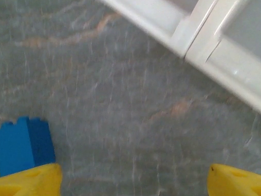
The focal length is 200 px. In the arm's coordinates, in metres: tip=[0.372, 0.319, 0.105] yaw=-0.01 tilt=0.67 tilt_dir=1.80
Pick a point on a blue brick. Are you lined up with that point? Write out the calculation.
Blue brick: at (21, 143)
Spot straight below the gripper: (152, 156)
Gap right in the image: about -0.102 m
Gap up in the image: about 0.011 m
Image right, in the arm's axes = (cos(yaw), sin(yaw)) = (cos(-0.01), sin(-0.01)) = (1.000, -0.010)
Image up, in the arm's axes = (-sin(yaw), cos(yaw)) = (0.010, 1.000)
Move = gap right * image right + gap up * image up = -0.102 * (1.000, -0.010) + 0.011 * (0.010, 1.000) = (-0.102, 0.012) m
New position = tip + move = (0.372, 0.319) + (-0.102, 0.012) = (0.270, 0.331) m
Length of the move = sqrt((-0.102)^2 + 0.012^2) = 0.103 m
Lined up (within 0.02 m)? 0.103 >= 0.02, so no
